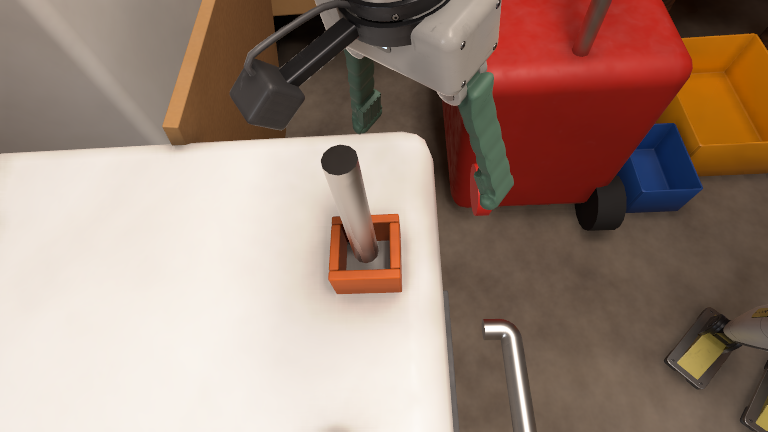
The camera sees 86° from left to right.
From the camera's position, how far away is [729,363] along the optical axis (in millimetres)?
1140

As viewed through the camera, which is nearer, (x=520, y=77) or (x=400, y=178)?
(x=400, y=178)

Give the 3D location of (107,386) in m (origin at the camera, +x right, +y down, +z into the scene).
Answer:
(-0.274, 0.169, 0.409)

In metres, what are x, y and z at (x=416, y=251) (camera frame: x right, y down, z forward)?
(0.036, 0.039, 0.455)

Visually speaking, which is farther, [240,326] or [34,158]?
[34,158]

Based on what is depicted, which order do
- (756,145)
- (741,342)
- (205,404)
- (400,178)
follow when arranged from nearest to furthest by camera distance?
(205,404), (400,178), (741,342), (756,145)

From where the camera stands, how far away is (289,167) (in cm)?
51.8

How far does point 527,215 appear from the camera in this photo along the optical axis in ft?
4.589

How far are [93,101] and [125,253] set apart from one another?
0.579 metres

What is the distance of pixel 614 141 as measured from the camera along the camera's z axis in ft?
3.390

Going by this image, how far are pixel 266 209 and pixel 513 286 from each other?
0.991m

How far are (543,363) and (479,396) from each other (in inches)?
8.18

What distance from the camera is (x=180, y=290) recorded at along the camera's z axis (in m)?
0.451

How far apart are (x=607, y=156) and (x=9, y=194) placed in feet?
3.990

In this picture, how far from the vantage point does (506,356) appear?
453 mm

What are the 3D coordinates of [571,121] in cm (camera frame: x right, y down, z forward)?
(43.9, -22.1, 96.6)

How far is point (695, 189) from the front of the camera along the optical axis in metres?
1.242

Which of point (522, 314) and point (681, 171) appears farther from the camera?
point (681, 171)

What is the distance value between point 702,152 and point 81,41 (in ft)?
5.420

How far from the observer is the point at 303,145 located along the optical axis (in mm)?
534

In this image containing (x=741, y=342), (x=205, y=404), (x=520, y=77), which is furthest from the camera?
(x=741, y=342)

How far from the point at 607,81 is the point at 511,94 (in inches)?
7.73

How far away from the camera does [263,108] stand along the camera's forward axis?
0.193m
